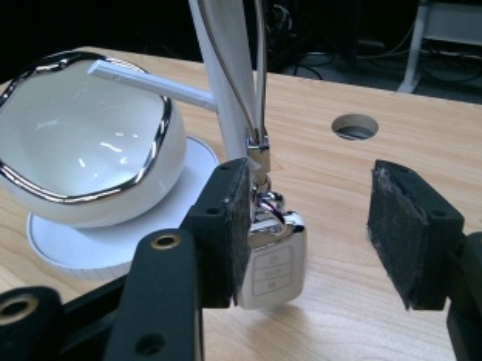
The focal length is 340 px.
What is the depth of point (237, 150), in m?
0.17
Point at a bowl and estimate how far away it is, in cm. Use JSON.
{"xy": [85, 136], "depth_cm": 28.6}
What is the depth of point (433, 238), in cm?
7.4
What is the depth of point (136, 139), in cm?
29.8
